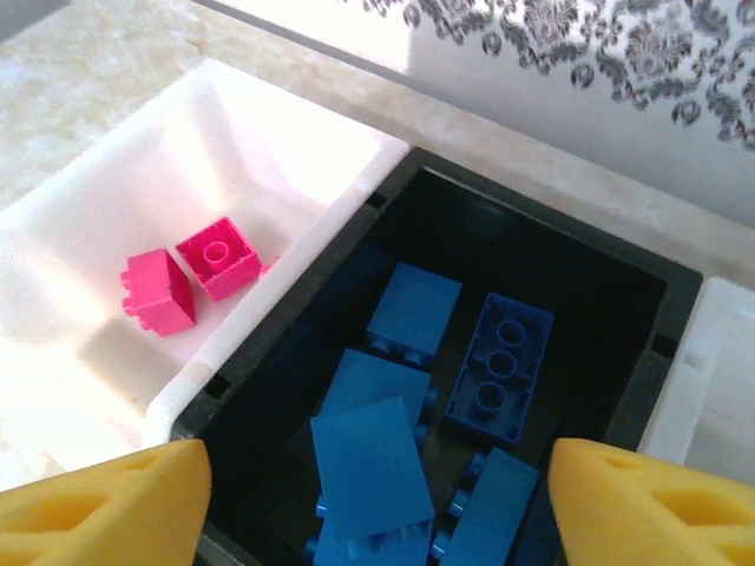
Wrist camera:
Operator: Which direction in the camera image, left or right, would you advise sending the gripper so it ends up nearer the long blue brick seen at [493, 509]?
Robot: Right
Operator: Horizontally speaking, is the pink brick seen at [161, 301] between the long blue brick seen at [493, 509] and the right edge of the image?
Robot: No
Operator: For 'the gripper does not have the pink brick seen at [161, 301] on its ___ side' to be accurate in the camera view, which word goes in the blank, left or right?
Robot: Right
